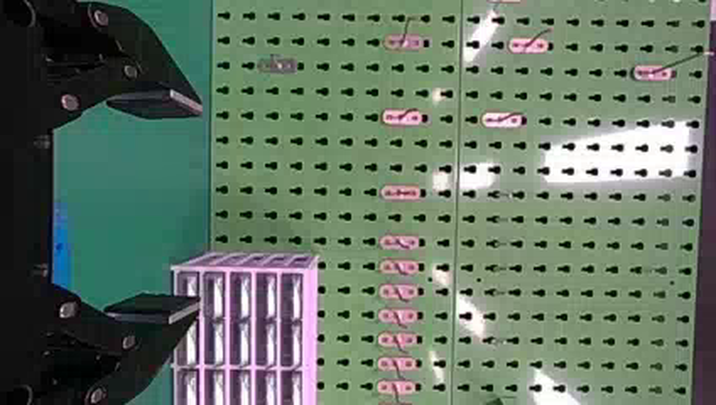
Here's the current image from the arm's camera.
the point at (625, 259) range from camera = 73.5 cm.
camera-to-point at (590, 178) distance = 72.9 cm.
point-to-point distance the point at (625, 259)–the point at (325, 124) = 66.8 cm.
